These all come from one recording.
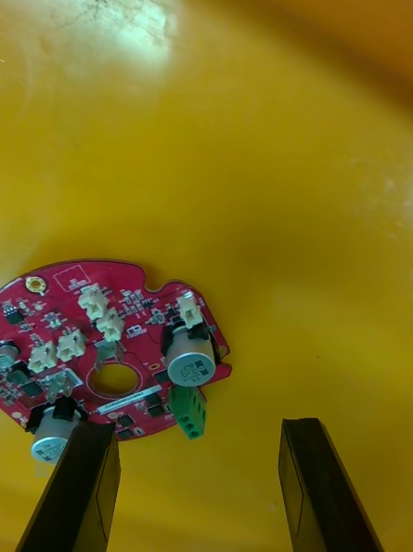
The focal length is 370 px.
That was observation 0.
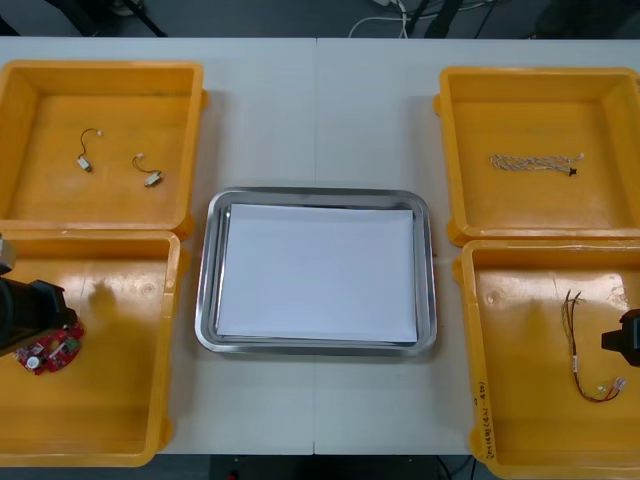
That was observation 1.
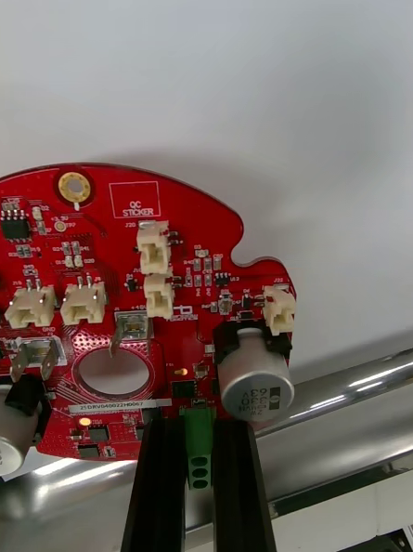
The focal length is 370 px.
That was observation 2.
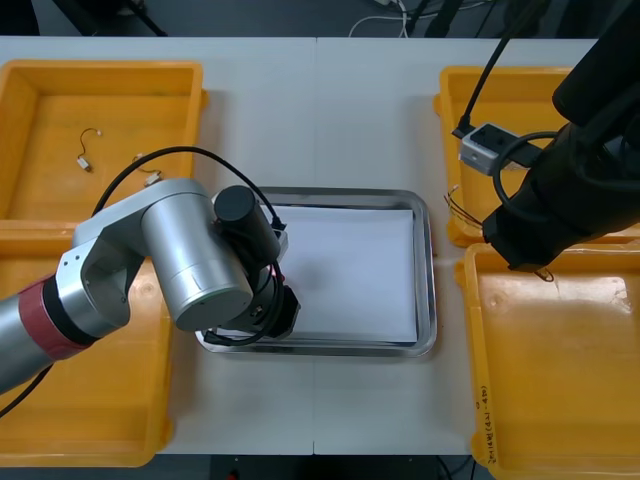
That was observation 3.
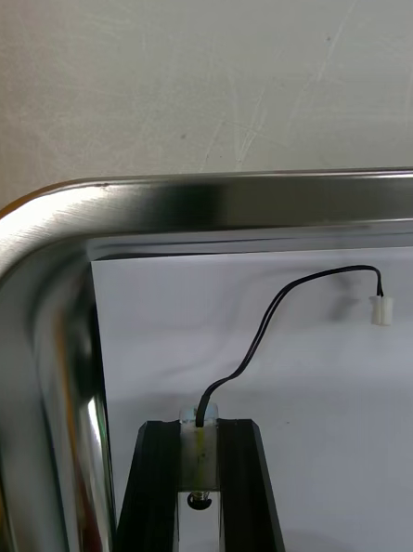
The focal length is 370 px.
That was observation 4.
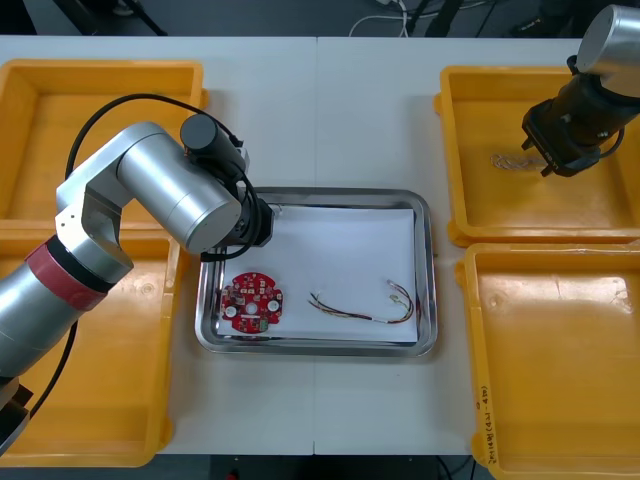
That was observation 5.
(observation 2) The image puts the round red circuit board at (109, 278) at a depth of 3.6 inches.
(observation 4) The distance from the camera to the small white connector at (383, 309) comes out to 4.6 inches.
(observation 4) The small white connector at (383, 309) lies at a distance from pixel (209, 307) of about 2.2 inches.
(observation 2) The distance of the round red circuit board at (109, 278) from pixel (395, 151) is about 3.5 inches.
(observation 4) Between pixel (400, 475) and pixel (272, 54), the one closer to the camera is pixel (272, 54).
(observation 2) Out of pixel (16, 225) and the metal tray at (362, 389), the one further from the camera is the metal tray at (362, 389).
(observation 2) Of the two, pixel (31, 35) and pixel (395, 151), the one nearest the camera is pixel (31, 35).
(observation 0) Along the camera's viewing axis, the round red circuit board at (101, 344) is 5.1 inches out.
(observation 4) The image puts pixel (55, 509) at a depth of 4.2 inches.
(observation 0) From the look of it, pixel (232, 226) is 5.0 inches from the camera.
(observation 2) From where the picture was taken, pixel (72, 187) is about 3.2 inches away.
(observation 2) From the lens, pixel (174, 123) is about 3.5 inches away.
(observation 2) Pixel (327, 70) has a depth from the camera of 3.6 inches.
